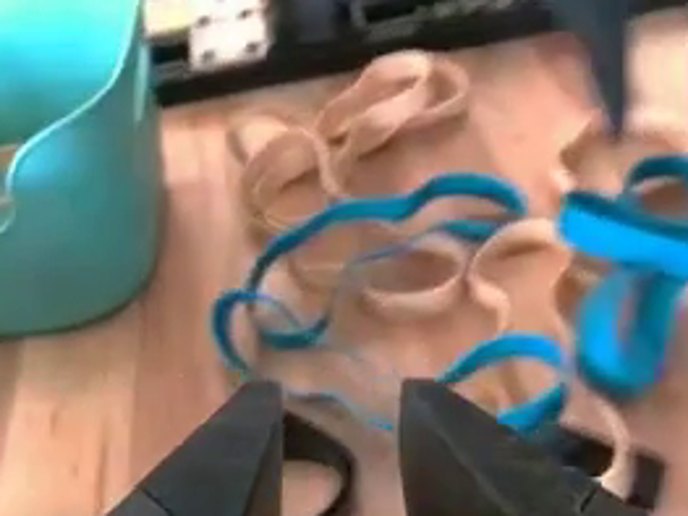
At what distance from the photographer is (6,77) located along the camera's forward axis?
1.590 ft

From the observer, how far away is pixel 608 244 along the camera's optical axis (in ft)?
1.210

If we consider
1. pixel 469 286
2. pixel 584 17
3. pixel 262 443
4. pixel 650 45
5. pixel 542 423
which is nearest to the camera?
pixel 262 443

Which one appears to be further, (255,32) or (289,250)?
(255,32)

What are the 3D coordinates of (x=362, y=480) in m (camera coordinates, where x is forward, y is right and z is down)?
(0.326, 0.006, 0.086)

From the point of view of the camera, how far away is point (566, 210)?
1.247 ft

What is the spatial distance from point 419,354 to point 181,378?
0.106 meters

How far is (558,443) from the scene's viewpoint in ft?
1.008

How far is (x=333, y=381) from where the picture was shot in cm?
36.2

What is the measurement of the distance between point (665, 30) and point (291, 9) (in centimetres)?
23.4

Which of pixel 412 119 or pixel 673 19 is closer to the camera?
pixel 412 119

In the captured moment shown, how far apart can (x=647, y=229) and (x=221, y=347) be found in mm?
188

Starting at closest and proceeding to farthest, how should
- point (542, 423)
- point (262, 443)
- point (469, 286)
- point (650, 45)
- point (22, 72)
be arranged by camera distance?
point (262, 443) → point (542, 423) → point (469, 286) → point (22, 72) → point (650, 45)

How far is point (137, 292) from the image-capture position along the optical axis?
1.357 feet

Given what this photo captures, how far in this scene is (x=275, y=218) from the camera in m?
0.445

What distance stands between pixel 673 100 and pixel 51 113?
0.360 metres

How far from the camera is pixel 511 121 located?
0.495 metres

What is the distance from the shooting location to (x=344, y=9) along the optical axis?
55.5 cm

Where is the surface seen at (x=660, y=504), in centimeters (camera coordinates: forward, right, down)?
(30.7, 11.1, 8.7)

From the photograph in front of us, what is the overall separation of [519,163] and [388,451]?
196 millimetres

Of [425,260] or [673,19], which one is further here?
[673,19]

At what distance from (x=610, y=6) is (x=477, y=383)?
15.2 cm

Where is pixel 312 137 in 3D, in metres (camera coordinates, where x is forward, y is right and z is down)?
(0.460, -0.018, -0.065)
